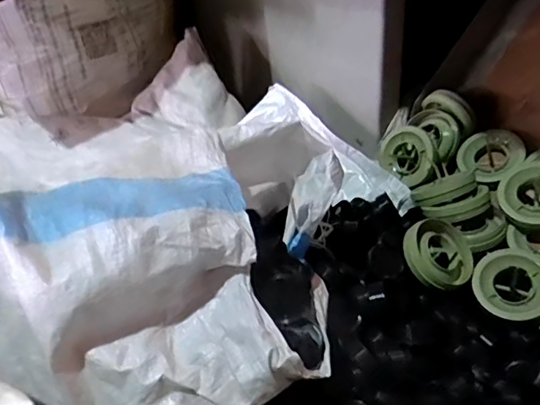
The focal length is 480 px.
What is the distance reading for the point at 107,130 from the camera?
1160 mm

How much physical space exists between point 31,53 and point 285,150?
739 mm

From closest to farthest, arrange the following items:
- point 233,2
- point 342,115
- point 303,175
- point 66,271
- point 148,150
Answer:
1. point 66,271
2. point 148,150
3. point 303,175
4. point 342,115
5. point 233,2

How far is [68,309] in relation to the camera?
0.575m

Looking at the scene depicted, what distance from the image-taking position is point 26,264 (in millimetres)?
580

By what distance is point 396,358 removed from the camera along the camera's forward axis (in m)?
0.655

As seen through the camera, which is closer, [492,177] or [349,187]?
[492,177]

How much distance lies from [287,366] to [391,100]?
2.406ft

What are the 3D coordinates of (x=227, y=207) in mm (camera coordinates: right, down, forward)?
(-59, 7, 673)

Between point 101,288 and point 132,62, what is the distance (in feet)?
2.850

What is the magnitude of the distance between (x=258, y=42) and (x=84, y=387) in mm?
1029

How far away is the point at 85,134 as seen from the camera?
1.146 metres

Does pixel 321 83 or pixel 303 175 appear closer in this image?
pixel 303 175

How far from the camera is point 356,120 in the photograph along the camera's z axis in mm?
1183

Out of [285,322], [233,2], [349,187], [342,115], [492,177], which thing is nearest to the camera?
[285,322]

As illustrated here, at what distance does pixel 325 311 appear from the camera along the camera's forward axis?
0.696 m

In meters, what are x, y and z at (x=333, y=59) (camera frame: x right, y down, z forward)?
(0.151, -0.339, 1.157)

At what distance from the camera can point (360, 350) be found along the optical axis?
2.134 ft

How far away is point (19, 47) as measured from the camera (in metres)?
1.186

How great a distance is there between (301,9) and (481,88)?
456 mm

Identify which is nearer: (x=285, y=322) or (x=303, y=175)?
(x=285, y=322)

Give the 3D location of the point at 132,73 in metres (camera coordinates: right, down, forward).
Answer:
(-0.365, -0.343, 1.310)

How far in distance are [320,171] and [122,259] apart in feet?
1.162
